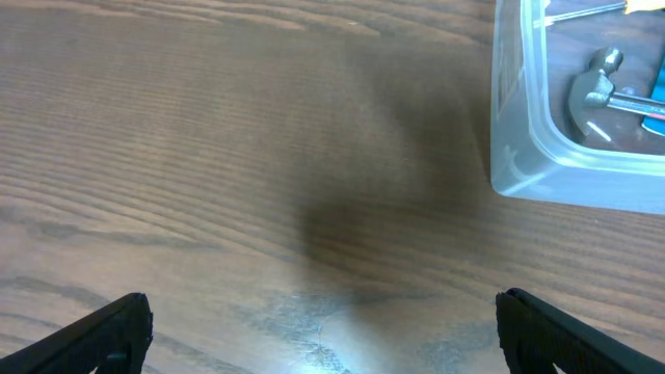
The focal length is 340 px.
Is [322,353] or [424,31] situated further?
[424,31]

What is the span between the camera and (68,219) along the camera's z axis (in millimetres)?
254

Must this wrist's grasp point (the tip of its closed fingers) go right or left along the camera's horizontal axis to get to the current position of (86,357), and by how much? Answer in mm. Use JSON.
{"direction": "left", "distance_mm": 50}

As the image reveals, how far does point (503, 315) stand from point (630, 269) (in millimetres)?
161

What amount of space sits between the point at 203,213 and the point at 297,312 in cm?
9.7

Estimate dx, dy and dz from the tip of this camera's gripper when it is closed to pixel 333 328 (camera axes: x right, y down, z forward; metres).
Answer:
(0.000, 0.054, 0.113)

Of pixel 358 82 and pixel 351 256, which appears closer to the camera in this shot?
pixel 351 256

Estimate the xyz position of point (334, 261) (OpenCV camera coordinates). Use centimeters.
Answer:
(-0.1, 4.8, 21.9)

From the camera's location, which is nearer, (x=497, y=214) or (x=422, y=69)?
(x=497, y=214)

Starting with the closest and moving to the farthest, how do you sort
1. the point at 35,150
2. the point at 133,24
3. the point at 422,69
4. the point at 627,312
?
the point at 627,312 → the point at 422,69 → the point at 35,150 → the point at 133,24

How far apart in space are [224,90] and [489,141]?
0.20m

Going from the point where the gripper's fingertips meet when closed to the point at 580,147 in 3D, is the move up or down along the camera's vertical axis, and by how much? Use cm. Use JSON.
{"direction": "up", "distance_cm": 4.9}

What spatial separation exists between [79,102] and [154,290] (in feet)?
0.59

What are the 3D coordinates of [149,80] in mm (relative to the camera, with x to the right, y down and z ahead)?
(-155, -89, 280)

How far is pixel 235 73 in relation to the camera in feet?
0.89

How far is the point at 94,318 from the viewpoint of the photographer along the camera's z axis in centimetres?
7.3

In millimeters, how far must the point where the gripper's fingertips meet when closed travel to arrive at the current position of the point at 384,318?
124

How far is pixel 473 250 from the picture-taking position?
0.21 metres

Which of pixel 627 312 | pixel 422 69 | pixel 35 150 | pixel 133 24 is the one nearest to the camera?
pixel 627 312

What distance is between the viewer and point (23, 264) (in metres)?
0.25

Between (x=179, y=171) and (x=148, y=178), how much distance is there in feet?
0.08

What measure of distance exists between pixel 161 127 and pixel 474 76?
240 mm

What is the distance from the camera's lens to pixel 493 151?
0.719 ft

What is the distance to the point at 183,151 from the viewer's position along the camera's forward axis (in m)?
0.26

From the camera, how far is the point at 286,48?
0.27 meters

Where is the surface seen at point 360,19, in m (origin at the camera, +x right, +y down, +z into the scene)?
(0.020, -0.134, 0.268)

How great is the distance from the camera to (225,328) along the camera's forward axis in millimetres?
217
